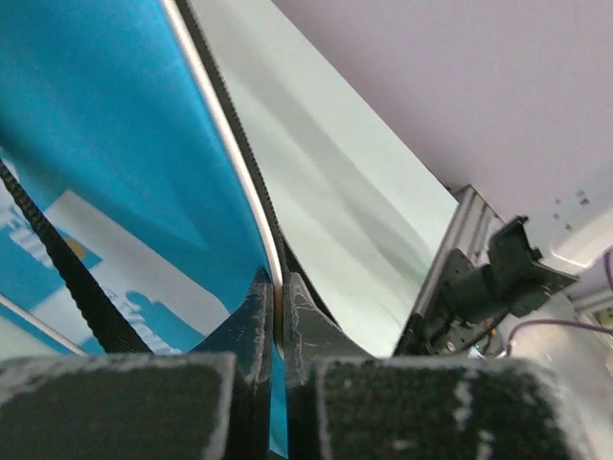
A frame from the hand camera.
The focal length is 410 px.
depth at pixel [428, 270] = 22.1 inches.
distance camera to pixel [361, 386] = 1.3 inches.
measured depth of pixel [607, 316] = 30.2 inches.
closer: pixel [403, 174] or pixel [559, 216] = Pixel [559, 216].
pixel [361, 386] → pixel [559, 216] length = 17.5 inches.
